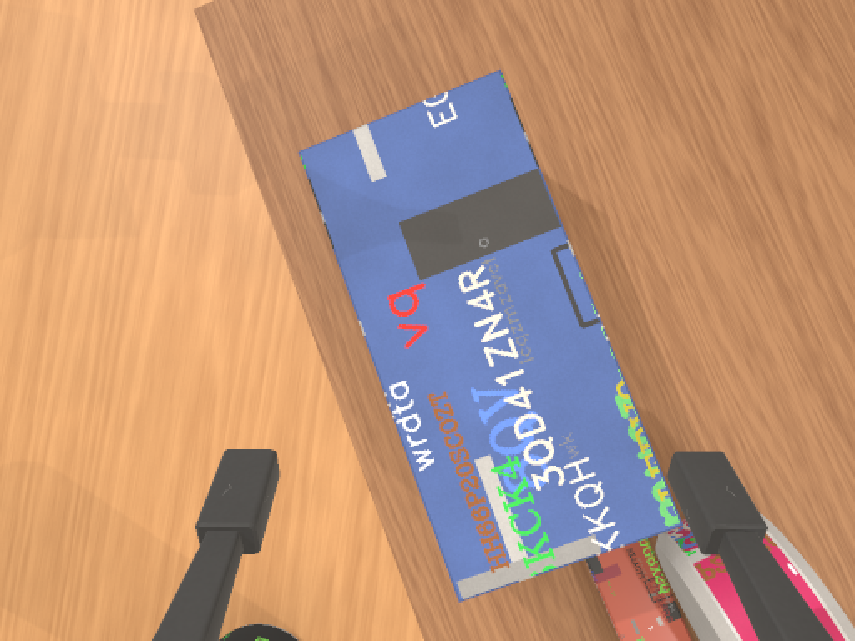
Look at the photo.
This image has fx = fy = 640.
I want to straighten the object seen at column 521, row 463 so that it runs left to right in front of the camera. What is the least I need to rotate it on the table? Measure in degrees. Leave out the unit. 70
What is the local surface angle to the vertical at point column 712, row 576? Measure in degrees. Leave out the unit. 36
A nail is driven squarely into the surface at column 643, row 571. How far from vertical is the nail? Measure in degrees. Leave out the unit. 0
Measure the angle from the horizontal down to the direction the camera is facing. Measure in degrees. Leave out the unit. 82
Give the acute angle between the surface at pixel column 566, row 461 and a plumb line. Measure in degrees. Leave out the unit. 90
